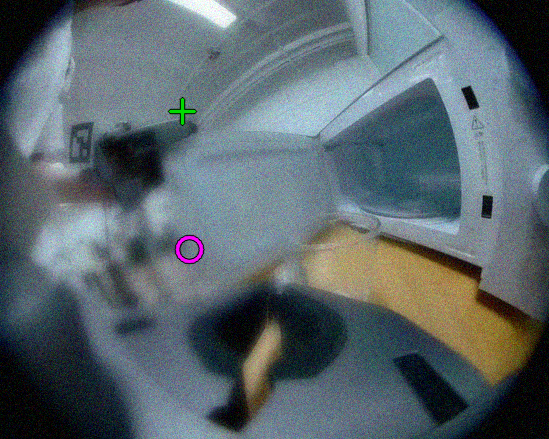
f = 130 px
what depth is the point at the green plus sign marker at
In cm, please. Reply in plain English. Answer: The point at the green plus sign marker sits 195.2 cm from the camera.
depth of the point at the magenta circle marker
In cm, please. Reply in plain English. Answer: The estimated depth of the point at the magenta circle marker from the camera is 16.0 cm.
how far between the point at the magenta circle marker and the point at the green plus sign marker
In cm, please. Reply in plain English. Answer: The direct distance between the point at the magenta circle marker and the point at the green plus sign marker works out to 341.5 cm.
